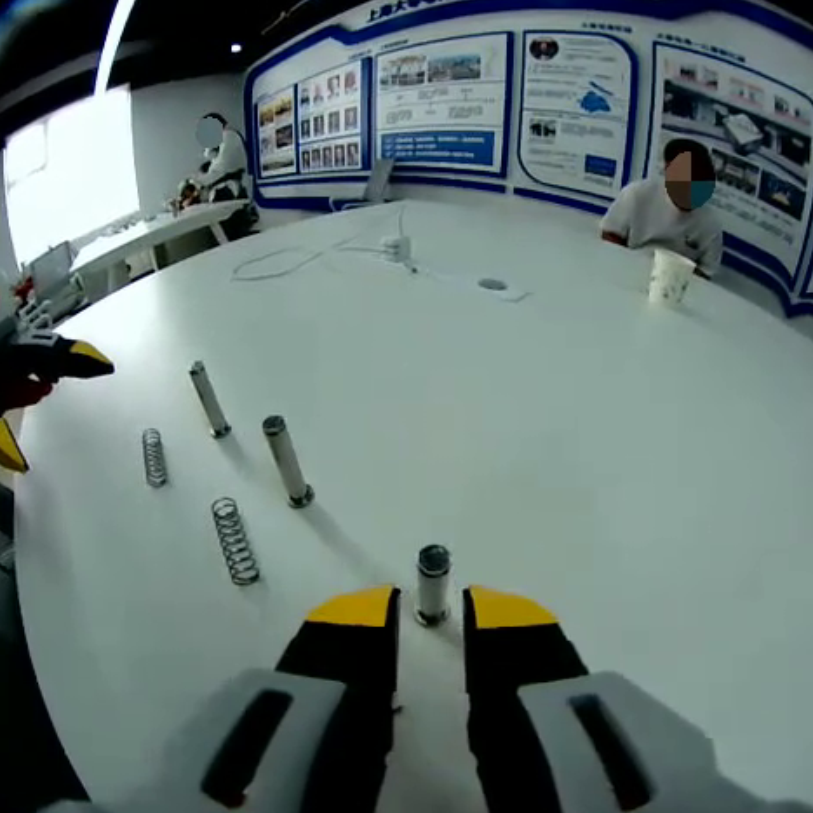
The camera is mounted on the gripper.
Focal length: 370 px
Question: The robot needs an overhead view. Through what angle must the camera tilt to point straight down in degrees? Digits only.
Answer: 51

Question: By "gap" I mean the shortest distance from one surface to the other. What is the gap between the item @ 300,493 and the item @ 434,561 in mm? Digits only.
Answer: 87

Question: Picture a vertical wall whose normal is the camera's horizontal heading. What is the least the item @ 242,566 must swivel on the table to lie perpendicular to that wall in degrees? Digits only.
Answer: 30

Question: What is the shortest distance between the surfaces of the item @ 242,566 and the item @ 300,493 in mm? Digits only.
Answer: 29

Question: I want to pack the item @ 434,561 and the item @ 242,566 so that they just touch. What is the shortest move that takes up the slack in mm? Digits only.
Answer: 81

